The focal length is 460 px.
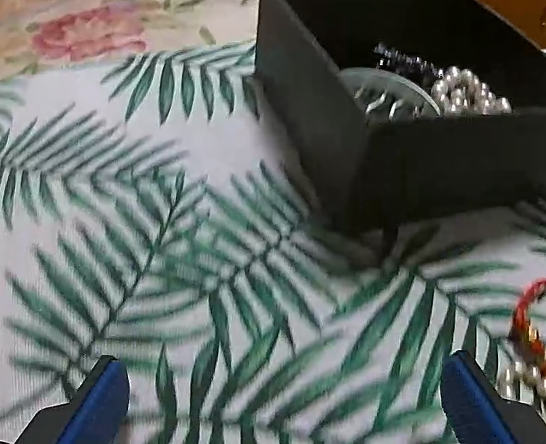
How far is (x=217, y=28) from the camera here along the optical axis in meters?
0.919

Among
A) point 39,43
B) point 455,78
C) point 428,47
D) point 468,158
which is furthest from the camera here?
point 39,43

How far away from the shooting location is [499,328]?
15.4 centimetres

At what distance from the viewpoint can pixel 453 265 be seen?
0.171m

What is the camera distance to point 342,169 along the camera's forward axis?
15.8 cm

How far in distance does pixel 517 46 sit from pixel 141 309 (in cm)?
22.1

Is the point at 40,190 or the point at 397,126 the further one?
the point at 40,190

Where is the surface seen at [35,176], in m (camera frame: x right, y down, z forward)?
(-0.106, -0.021, 0.186)

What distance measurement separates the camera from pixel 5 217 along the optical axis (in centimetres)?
17.0

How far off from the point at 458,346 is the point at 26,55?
38.24 inches

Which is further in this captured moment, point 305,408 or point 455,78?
point 455,78

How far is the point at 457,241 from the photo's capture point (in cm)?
18.0

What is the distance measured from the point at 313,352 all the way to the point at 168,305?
0.051 m

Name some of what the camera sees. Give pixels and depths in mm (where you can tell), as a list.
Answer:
- floral quilt (78, 27): 905 mm
- black open box (467, 147): 154 mm
- white pearl string (467, 94)
- cloth (63, 289): 151 mm

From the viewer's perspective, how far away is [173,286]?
6.13 inches

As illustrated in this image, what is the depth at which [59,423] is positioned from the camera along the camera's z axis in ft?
0.271

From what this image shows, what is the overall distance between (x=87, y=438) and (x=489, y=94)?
0.231m

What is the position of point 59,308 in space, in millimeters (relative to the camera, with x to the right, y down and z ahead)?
(-74, 29, 146)
